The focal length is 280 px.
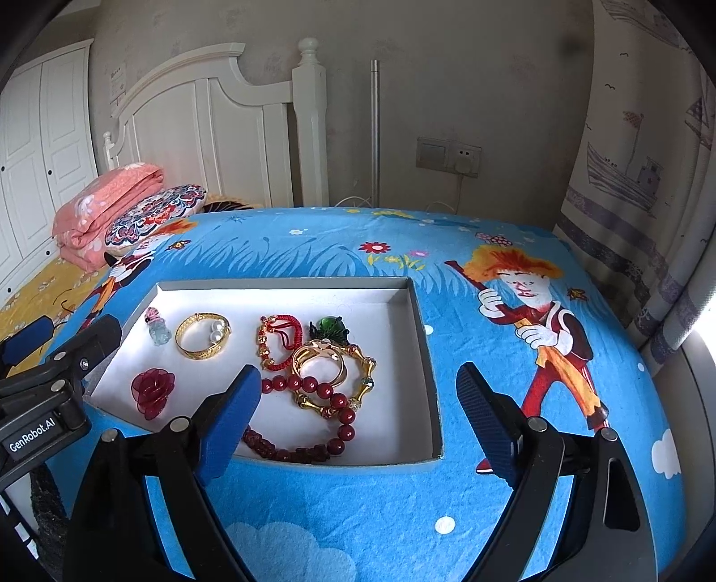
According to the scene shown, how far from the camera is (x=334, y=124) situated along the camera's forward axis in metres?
0.690

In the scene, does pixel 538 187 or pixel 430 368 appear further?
pixel 538 187

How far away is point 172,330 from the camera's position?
24.0 cm

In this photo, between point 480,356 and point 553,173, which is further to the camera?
point 553,173

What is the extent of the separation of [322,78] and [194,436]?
32.76 inches

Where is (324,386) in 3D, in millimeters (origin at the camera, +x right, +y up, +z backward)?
(-24, -62, -182)

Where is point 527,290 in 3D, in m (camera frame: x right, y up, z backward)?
(0.207, 0.007, -0.297)

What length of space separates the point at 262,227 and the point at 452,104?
0.568 meters

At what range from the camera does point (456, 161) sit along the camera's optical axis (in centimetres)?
65.1

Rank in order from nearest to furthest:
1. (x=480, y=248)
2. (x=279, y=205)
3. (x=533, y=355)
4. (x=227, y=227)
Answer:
1. (x=533, y=355)
2. (x=480, y=248)
3. (x=227, y=227)
4. (x=279, y=205)

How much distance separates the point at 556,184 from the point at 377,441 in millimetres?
777

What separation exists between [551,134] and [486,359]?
2.208ft

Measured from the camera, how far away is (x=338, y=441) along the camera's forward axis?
0.160 metres

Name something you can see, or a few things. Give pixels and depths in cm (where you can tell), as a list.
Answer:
- jade pendant [158, 329]: 22.9 cm
- gold pearl bangle [202, 335]
- curtain [649, 179]
- shallow white tray [399, 373]: 21.1 cm
- red rose brooch [152, 391]: 16.6 cm

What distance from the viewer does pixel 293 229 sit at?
1.357 ft

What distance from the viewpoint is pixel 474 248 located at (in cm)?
37.1

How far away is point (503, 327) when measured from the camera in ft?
0.824

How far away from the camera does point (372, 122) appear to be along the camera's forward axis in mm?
585
